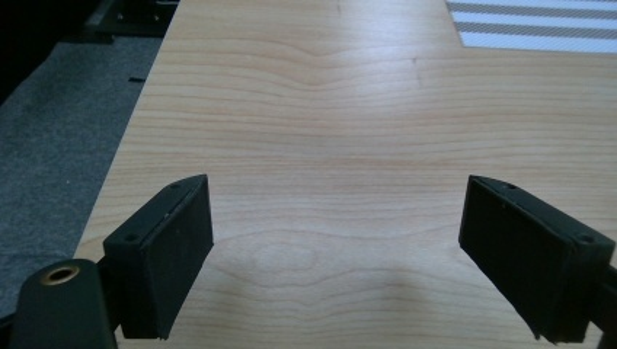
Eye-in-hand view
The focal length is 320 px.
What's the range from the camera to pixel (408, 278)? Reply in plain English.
That's 12.0 centimetres.
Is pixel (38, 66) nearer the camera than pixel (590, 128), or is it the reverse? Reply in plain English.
The nearer one is pixel (590, 128).
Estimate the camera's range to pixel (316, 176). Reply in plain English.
That's 14.2 centimetres.
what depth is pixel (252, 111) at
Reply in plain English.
I'd estimate 16.0 centimetres.
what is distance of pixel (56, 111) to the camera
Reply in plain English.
The depth is 105.2 centimetres.
